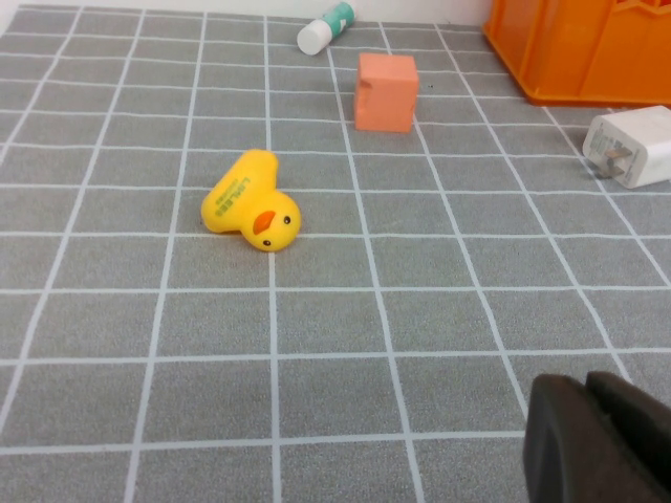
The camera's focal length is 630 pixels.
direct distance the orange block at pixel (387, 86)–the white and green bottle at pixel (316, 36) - 126 millimeters
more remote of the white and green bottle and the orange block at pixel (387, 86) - the white and green bottle
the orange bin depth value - 441 millimeters
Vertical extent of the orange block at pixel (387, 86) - 38 millimeters
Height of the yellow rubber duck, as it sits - 42 millimeters
